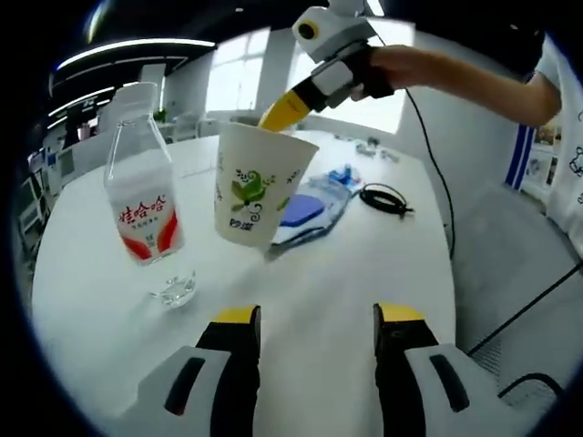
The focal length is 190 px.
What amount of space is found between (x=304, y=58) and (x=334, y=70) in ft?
10.007

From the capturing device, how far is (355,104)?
212.0cm

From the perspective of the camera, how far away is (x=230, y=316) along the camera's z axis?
0.294 ft

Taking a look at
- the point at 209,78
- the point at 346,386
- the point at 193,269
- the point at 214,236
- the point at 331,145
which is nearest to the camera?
the point at 346,386

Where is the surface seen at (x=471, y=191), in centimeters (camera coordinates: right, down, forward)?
(198.7, -39.6, 174.1)

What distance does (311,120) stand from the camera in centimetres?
251.8

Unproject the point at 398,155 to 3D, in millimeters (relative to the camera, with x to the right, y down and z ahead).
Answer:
(729, -566, 1406)

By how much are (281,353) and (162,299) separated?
0.398 ft

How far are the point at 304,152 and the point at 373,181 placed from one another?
0.471 m

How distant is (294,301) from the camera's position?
0.168 meters

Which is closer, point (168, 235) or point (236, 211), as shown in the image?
point (168, 235)

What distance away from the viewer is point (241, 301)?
15.7 centimetres

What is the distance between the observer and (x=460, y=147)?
5.371 ft

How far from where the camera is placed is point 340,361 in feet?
0.398

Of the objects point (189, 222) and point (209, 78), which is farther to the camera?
point (209, 78)

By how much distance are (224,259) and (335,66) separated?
221 mm

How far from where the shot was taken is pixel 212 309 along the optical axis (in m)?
0.142

